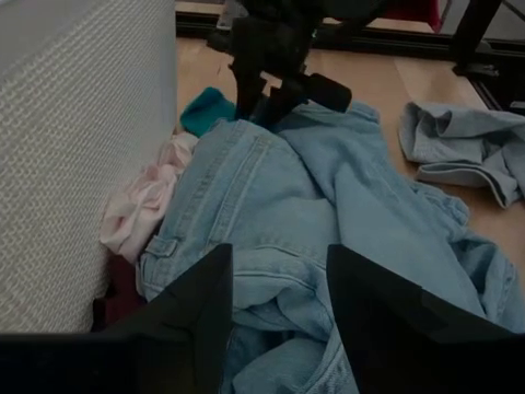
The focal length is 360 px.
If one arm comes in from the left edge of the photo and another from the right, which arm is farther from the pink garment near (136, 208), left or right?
Right

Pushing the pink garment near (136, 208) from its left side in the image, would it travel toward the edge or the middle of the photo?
The middle

